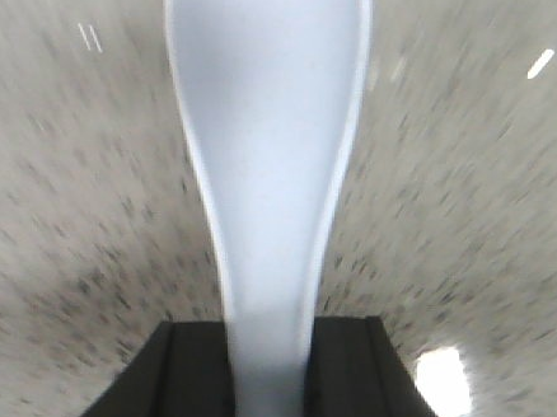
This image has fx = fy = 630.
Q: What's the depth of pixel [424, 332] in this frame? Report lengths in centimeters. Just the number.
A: 20.8
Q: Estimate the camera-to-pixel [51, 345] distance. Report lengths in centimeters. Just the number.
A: 20.5
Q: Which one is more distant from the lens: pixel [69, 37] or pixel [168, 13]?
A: pixel [69, 37]
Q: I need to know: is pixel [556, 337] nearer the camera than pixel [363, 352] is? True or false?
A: False.
